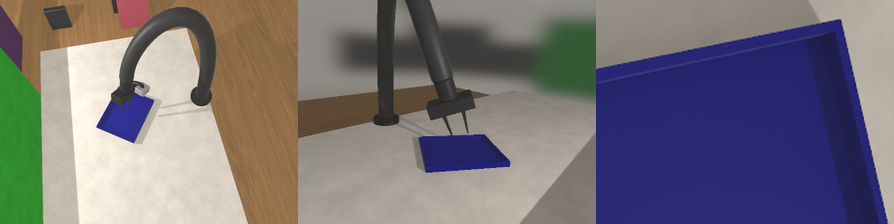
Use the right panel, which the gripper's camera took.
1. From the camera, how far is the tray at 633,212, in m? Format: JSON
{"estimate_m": 0.175}
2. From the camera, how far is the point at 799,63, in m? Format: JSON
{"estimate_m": 0.212}
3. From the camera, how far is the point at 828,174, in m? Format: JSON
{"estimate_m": 0.216}
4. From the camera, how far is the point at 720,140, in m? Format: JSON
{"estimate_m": 0.193}
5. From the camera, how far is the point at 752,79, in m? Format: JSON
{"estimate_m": 0.201}
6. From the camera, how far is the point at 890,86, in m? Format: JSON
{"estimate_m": 0.239}
